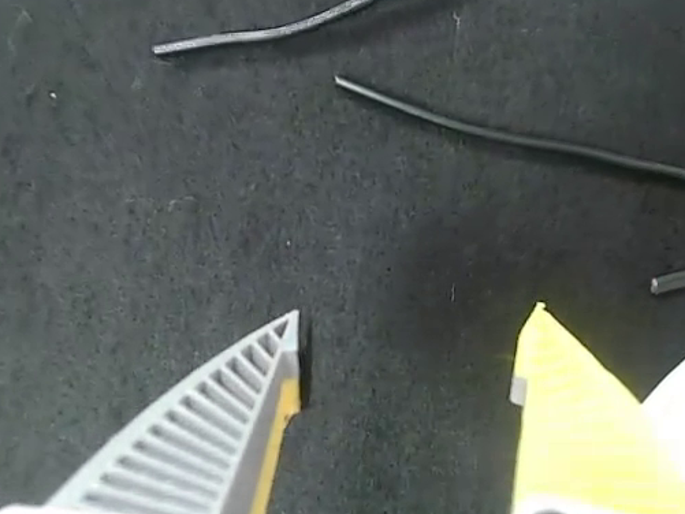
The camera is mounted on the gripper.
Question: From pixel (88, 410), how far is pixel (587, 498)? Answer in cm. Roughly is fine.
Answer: 14 cm

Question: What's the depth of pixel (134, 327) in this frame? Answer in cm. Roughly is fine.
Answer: 17 cm

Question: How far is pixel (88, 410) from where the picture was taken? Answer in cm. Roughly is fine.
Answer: 17 cm

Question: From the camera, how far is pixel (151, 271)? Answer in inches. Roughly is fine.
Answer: 7 in

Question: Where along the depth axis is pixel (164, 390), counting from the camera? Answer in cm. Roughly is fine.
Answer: 17 cm

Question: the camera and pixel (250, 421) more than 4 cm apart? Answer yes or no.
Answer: Yes

